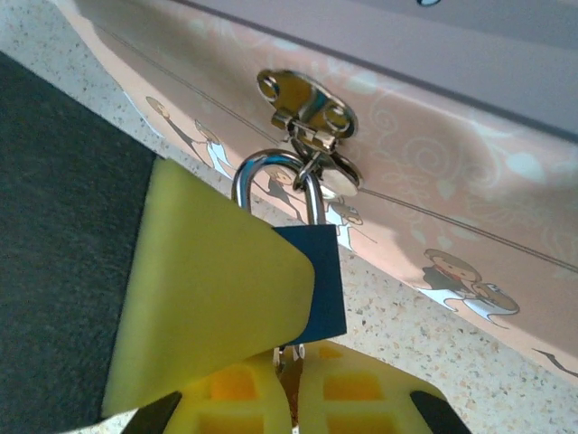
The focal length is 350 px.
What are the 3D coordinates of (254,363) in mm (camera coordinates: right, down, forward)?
(-8, 30, 74)

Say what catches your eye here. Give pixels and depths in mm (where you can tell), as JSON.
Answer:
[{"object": "pink box", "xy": [470, 208]}, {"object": "clasp", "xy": [312, 113]}, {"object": "padlock", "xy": [327, 289], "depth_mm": 84}, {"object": "key", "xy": [300, 351], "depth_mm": 80}]

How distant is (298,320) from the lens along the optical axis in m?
0.08

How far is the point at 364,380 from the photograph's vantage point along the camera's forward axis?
72 millimetres

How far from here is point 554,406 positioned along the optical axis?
159 mm

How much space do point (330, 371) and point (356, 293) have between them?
118mm

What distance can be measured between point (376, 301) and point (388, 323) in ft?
0.04

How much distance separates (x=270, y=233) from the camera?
0.206ft

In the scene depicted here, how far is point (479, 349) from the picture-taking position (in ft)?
0.56

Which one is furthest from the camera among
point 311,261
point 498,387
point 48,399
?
point 498,387

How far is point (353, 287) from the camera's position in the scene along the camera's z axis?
18.8cm

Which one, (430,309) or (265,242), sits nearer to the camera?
(265,242)

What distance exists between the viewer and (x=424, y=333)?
0.18 m

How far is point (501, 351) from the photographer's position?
167 mm

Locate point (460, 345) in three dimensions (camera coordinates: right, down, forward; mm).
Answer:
(83, 61, 172)

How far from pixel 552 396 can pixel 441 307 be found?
6.0 cm

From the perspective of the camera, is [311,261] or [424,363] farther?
[424,363]
